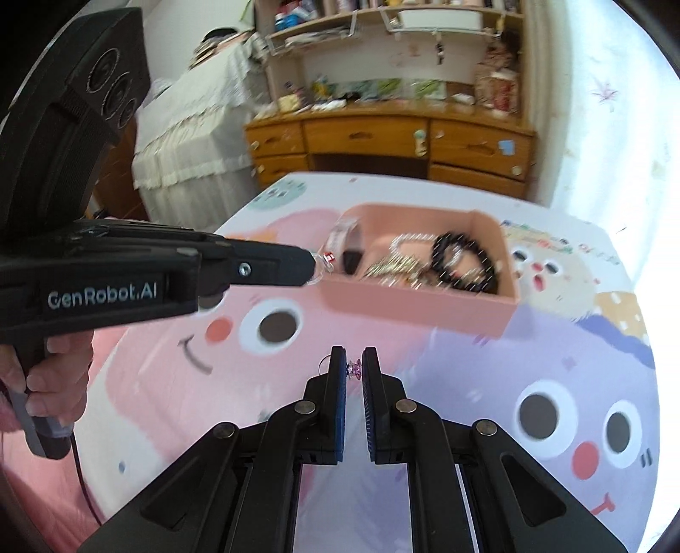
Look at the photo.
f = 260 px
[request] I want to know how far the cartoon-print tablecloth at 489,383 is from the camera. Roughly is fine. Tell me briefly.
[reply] The cartoon-print tablecloth at 489,383 sits about 8 inches away.
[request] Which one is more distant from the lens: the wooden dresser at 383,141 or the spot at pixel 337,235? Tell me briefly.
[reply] That's the wooden dresser at 383,141.
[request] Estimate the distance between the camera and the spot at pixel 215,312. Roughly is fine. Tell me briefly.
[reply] Roughly 13 inches from the viewpoint.
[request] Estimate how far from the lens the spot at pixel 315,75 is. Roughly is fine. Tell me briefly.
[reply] The spot at pixel 315,75 sits about 62 inches away.
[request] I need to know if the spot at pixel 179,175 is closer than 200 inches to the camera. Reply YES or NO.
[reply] YES
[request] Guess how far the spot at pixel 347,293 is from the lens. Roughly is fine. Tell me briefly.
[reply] The camera is 11 inches from the spot at pixel 347,293.
